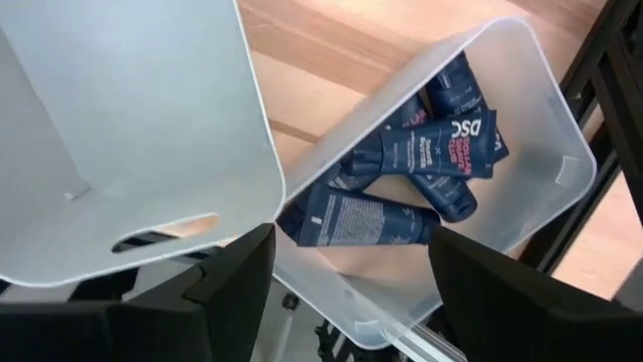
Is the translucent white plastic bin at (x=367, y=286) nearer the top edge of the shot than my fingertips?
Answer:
no
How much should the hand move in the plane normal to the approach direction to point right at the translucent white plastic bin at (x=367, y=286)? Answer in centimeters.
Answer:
right 2.7 centimeters, down 12.2 centimeters
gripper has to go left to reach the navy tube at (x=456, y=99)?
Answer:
no
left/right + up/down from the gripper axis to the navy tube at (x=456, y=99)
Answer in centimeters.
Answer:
right 7.5 centimeters, up 3.3 centimeters
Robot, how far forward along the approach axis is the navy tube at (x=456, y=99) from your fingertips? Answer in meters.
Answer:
0.117 meters
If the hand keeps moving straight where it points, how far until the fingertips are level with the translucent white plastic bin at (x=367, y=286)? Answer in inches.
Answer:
5.2 inches
